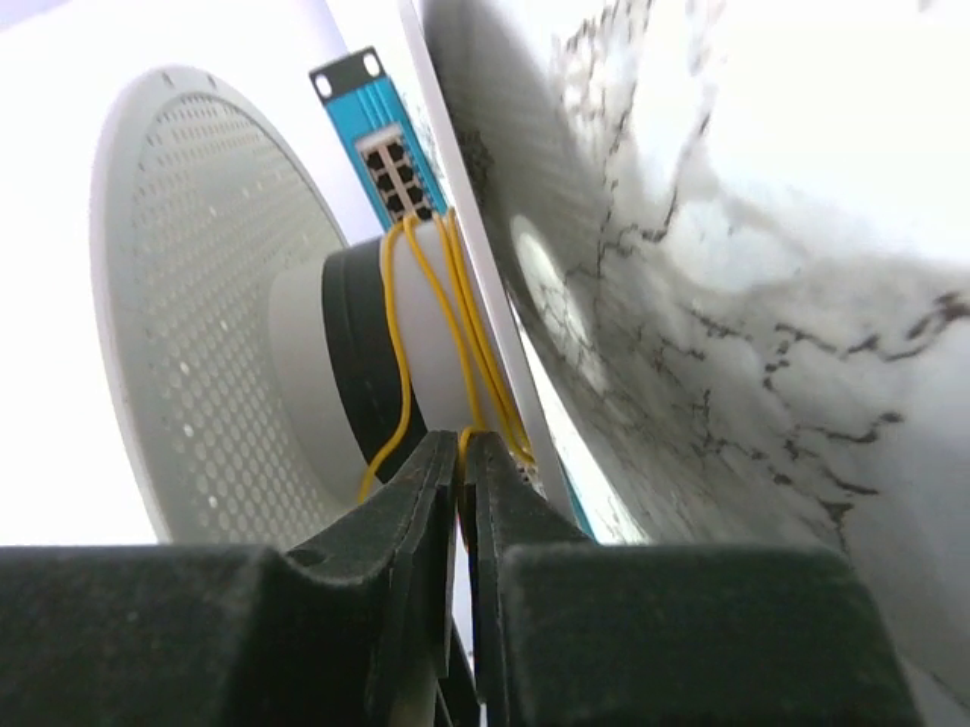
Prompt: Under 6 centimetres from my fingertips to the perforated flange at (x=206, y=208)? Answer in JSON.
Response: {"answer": false}

